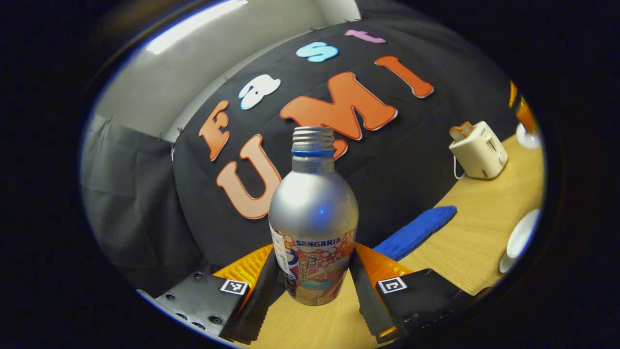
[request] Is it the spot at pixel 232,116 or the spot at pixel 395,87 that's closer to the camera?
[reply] The spot at pixel 395,87
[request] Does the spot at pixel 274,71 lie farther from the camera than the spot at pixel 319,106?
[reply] Yes
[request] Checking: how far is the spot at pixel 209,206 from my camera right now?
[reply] Approx. 57.2cm
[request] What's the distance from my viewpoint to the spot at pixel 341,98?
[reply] Approx. 48.5cm
